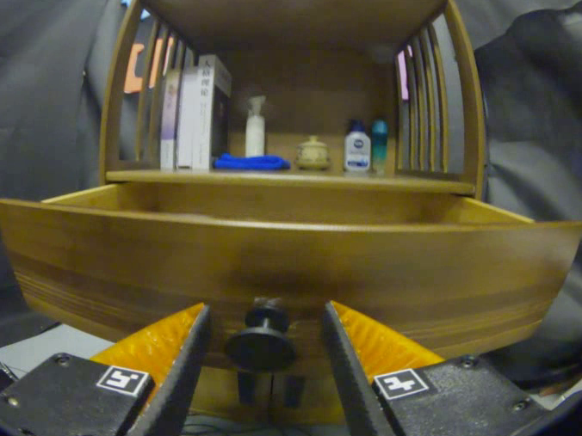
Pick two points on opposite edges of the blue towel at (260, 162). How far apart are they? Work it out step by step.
Real size ≈ 14.6 cm
Edges: (215, 160), (288, 164)
Size in the image = √((288 - 215)² + (164 - 160)²) = 73 px
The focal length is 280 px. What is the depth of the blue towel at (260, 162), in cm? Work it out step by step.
Depth = focal length · real size / size in the image = 280 · 14.6 / 73 = 56.0 cm
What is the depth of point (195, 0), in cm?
36.0
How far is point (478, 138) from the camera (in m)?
0.294
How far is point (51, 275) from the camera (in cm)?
16.8
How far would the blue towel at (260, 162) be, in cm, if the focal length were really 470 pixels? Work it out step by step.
Depth = focal length · real size / size in the image = 470 · 14.6 / 73 = 94.0 cm
